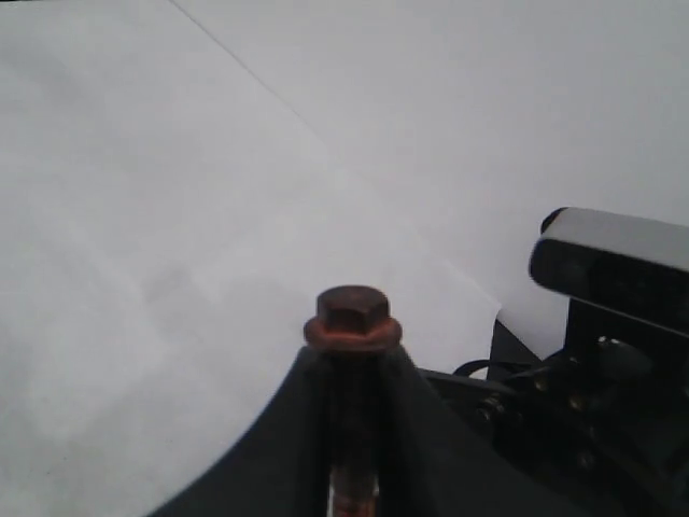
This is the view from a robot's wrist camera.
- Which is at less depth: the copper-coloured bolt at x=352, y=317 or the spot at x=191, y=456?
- The copper-coloured bolt at x=352, y=317.
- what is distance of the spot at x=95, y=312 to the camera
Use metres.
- 0.337 meters.
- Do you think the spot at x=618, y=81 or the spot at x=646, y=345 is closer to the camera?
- The spot at x=646, y=345.
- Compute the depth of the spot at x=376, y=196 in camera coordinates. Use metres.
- 0.637 meters.
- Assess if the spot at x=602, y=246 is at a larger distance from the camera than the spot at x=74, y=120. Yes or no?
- No.
